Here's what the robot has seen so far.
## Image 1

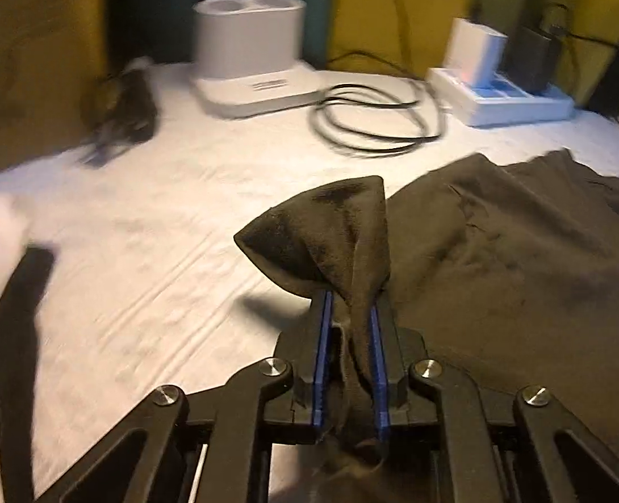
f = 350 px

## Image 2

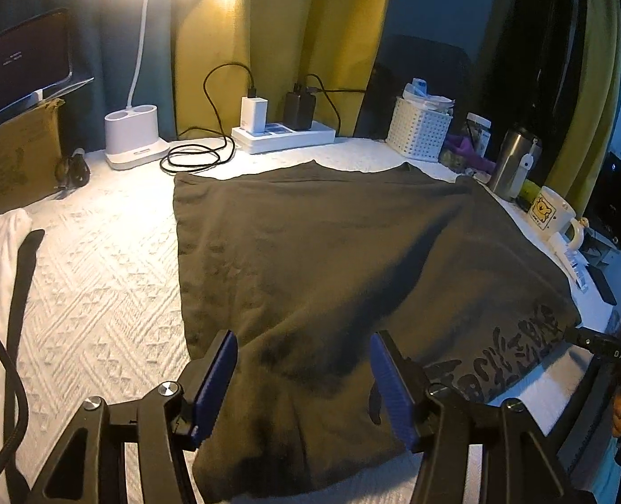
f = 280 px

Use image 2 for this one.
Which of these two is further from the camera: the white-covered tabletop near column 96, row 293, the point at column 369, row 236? The point at column 369, row 236, I'd say.
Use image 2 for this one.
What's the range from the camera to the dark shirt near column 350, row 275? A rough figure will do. That's 0.23 metres.
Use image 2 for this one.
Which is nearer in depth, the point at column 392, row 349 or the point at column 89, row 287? That would be the point at column 392, row 349.
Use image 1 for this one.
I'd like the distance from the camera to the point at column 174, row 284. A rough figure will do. Estimated at 0.15 metres.
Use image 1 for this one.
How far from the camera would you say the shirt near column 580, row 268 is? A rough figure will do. The shirt near column 580, row 268 sits about 0.15 metres away.
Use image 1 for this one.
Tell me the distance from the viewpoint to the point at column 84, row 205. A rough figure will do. It's roughly 0.17 metres from the lens.
